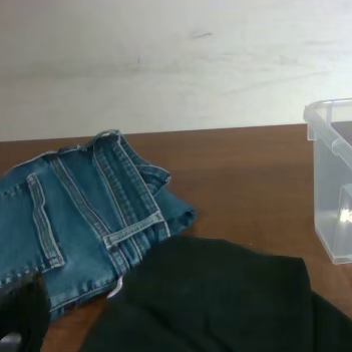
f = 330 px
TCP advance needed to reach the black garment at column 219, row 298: 0.11 m.
